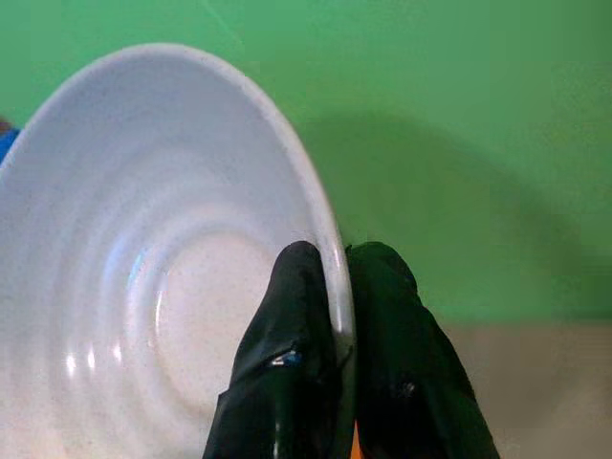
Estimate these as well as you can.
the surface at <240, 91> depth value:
8.7cm
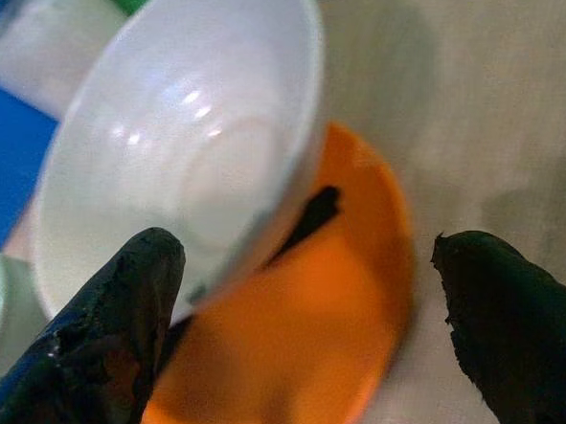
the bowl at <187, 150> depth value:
20.9cm
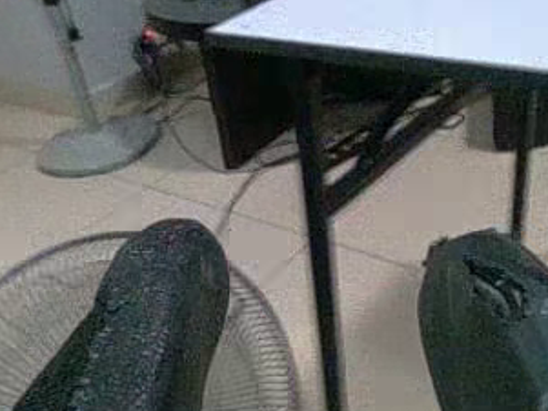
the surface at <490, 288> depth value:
7.9cm
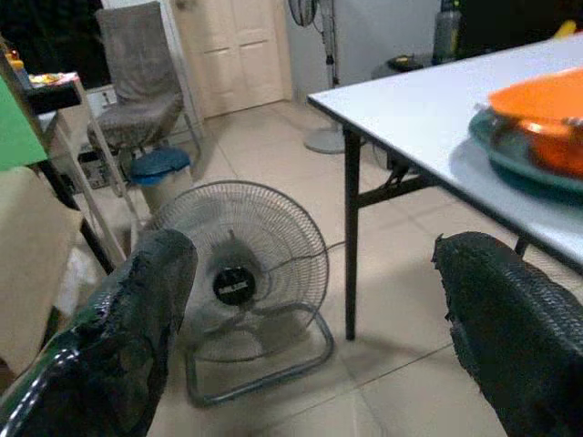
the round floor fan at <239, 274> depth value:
81.9cm
